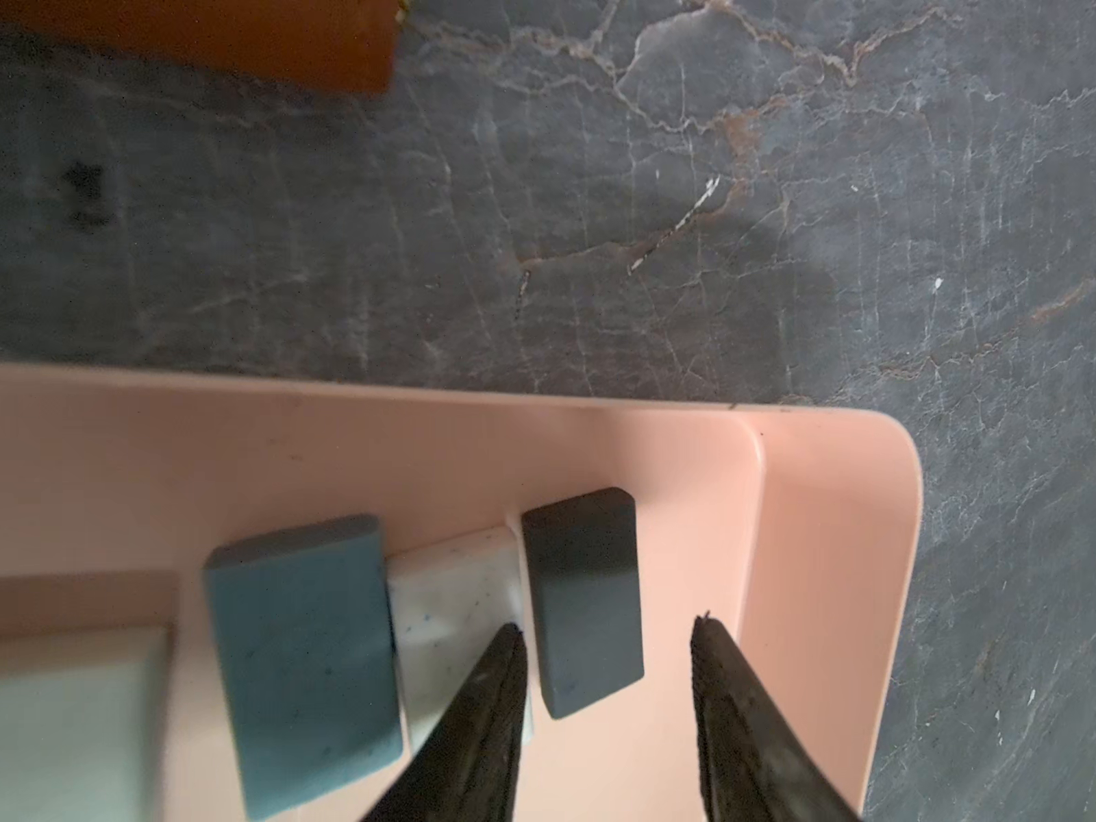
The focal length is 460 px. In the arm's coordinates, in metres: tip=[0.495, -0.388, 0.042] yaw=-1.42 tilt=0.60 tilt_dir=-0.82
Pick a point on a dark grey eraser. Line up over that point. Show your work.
Dark grey eraser: pixel (583, 601)
Where the gripper would land: (598, 640)
Gap right in the image ≈ -0.004 m
Gap up in the image ≈ 0.010 m
Image right, in the arm's axes = (cos(yaw), sin(yaw)) = (cos(-1.42), sin(-1.42)) = (0.150, -0.989)
Image up, in the arm's axes = (-sin(yaw), cos(yaw)) = (0.989, 0.150)
Move = gap right × image right + gap up × image up = -0.004 × (0.150, -0.989) + 0.010 × (0.989, 0.150) = (0.009, 0.005) m
Goal = tip + move = (0.495, -0.388) + (0.009, 0.005) = (0.504, -0.383) m
Length of the move = √(0.009² + 0.005²) = 0.010 m
Lined up before moving (within 0.02 m)? 0.010 < 0.02, so yes
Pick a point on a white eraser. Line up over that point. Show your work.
White eraser: pixel (451, 605)
Where the gripper would land: (598, 640)
Gap right in the image ≈ -0.030 m
Gap up in the image ≈ 0.017 m
Image right, in the arm's axes = (cos(yaw), sin(yaw)) = (cos(-1.42), sin(-1.42)) = (0.150, -0.989)
Image up, in the arm's axes = (-sin(yaw), cos(yaw)) = (0.989, 0.150)
Move = gap right × image right + gap up × image up = -0.030 × (0.150, -0.989) + 0.017 × (0.989, 0.150) = (0.012, 0.032) m
Goal = tip + move = (0.495, -0.388) + (0.012, 0.032) = (0.507, -0.356) m
Length of the move = √(0.012² + 0.032²) = 0.034 m
Lined up before moving (within 0.02 m)? 0.034 ≥ 0.02, so no
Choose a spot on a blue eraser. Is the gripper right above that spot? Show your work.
Blue eraser: pixel (305, 661)
Where the gripper would land: (598, 640)
Gap right in the image ≈ -0.052 m
Gap up in the image ≈ 0.014 m, after correcting for the viewing angle (in raw pixels, the point is below the landing spot)
Image right, in the arm's axes = (cos(yaw), sin(yaw)) = (cos(-1.42), sin(-1.42)) = (0.150, -0.989)
Image up, in the arm's axes = (-sin(yaw), cos(yaw)) = (0.989, 0.150)
Move = gap right × image right + gap up × image up = -0.052 × (0.150, -0.989) + 0.014 × (0.989, 0.150) = (0.006, 0.054) m
Goal = tip + move = (0.495, -0.388) + (0.006, 0.054) = (0.501, -0.334) m
Length of the move = √(0.006² + 0.054²) = 0.054 m
Lined up (within 0.02 m)? 0.054 ≥ 0.02, so no
